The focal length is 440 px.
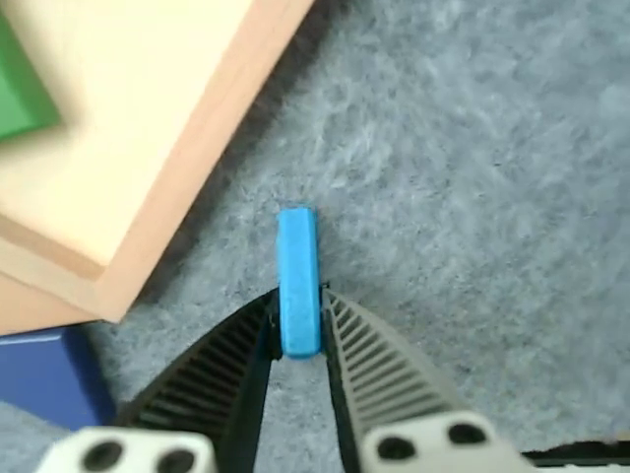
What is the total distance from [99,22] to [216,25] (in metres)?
0.024

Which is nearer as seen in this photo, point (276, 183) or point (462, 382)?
point (276, 183)

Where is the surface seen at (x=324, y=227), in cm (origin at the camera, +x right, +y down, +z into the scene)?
(0.3, -0.2, 11.5)

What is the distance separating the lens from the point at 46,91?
0.317 ft

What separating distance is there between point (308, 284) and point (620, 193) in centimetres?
8.2

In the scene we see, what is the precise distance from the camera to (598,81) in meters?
0.099

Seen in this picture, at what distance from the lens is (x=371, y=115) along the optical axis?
0.333ft

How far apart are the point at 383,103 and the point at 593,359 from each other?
0.104 m

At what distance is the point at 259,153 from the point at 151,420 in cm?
6.1

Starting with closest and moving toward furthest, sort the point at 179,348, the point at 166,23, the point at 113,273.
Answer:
the point at 166,23
the point at 113,273
the point at 179,348

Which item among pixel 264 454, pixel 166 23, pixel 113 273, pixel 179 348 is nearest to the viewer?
pixel 166 23

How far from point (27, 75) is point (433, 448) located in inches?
4.12

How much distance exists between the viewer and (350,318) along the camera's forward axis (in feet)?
0.352

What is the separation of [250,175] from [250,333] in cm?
3.8

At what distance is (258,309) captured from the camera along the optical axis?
0.115 metres

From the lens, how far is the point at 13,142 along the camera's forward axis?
4.04 inches

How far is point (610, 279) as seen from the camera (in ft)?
0.405

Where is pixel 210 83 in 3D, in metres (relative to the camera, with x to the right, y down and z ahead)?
(-0.022, -0.032, 0.092)

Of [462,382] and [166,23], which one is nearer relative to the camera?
[166,23]

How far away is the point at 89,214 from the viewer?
0.364ft

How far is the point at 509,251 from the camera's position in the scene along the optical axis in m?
0.119

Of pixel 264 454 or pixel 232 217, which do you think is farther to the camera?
pixel 264 454

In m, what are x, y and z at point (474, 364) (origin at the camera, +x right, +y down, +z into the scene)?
(0.049, 0.039, 0.137)
